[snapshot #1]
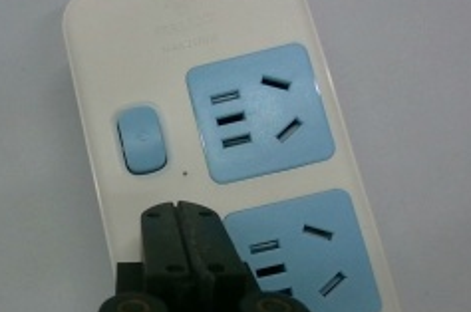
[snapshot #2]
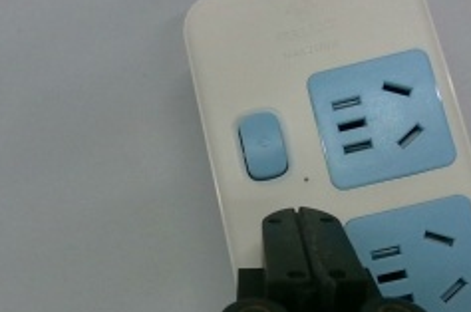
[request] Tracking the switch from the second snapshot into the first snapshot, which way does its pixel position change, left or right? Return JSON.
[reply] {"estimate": "left"}
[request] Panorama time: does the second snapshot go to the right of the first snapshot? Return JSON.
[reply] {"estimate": "no"}
